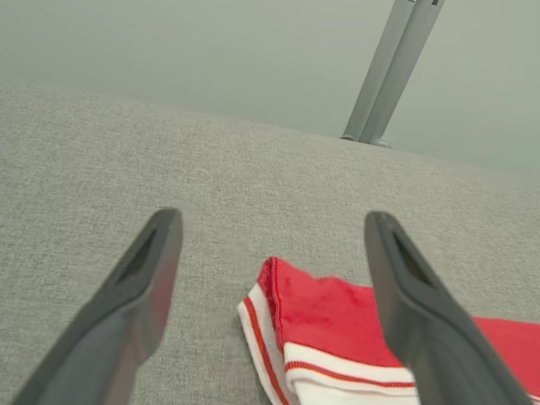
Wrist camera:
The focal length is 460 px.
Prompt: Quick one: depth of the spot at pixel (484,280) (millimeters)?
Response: Approximately 305 mm

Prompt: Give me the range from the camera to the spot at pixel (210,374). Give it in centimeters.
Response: Approximately 20.0 cm

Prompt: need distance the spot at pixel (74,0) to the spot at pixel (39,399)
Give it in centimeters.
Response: Approximately 67.8 cm

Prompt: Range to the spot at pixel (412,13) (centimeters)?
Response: Approximately 67.7 cm

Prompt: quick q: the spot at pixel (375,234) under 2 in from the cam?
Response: No

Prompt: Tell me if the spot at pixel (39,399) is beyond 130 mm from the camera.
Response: No

